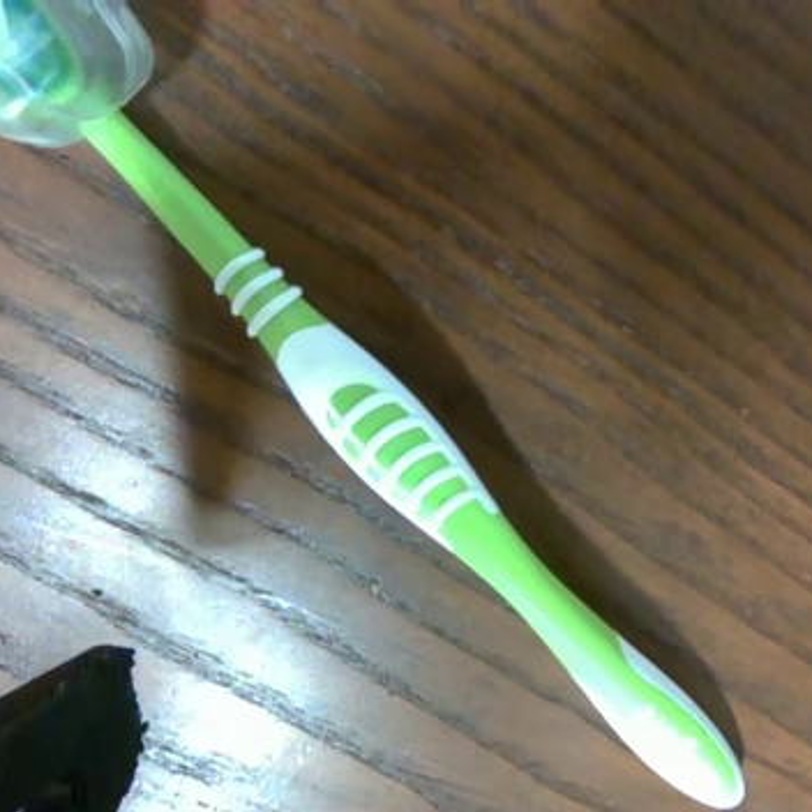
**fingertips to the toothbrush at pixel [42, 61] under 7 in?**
Yep.

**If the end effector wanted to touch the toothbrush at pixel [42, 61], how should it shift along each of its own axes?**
2.1 in to the left; 2.8 in up; 1.2 in forward.

